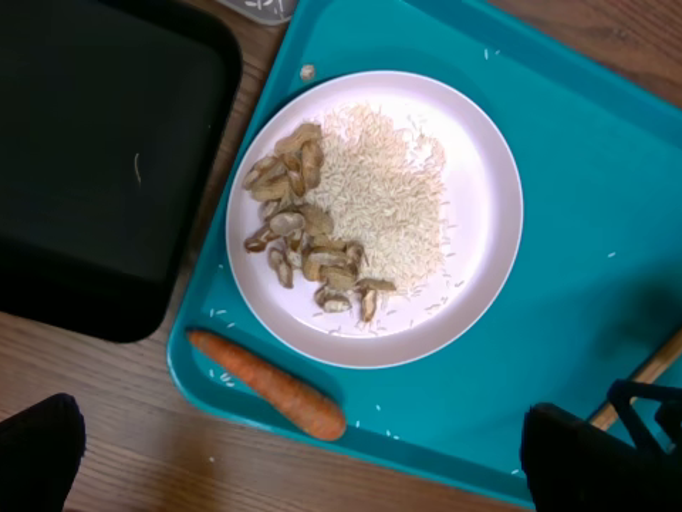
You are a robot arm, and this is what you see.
* **sensor-to-point at column 434, row 168 distance:** 30.0 cm
* **camera-nearest of the point at column 391, row 74 and the point at column 544, row 164:** the point at column 391, row 74
* **straight-line distance the point at column 434, row 168 to the point at column 598, row 96:** 11.7 cm
